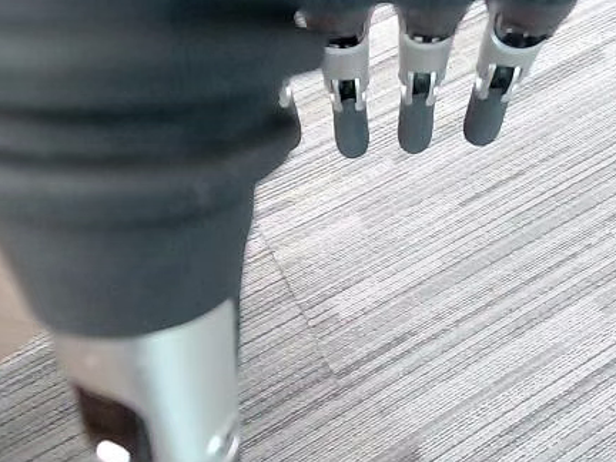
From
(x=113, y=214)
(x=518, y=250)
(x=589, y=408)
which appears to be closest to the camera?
(x=113, y=214)

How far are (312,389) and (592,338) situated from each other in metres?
0.355

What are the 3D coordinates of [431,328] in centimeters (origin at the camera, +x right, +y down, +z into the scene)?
(15.9, 12.6, 56.3)

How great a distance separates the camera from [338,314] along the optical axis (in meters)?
0.583

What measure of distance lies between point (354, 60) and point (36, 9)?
0.371 ft

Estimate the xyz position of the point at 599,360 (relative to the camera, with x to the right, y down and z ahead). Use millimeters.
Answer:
(358, 158, 526)

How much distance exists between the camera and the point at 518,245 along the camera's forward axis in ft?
1.968

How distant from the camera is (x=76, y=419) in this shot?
559 mm

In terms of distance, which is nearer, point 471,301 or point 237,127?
point 237,127

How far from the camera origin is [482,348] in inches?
21.50

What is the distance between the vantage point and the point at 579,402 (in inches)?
19.97

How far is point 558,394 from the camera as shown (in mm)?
513

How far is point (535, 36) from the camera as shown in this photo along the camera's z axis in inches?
4.82

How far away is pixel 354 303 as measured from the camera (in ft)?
1.929

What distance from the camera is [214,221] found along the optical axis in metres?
0.064

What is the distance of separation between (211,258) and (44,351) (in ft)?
2.093

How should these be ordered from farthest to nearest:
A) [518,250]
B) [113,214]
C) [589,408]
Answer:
[518,250], [589,408], [113,214]

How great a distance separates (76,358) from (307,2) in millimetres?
61

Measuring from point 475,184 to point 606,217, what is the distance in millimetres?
180

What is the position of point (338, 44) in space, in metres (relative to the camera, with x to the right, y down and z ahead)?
(0.010, -0.056, 0.143)

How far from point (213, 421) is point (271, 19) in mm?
63

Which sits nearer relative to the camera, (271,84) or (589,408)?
(271,84)

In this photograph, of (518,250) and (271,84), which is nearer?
(271,84)
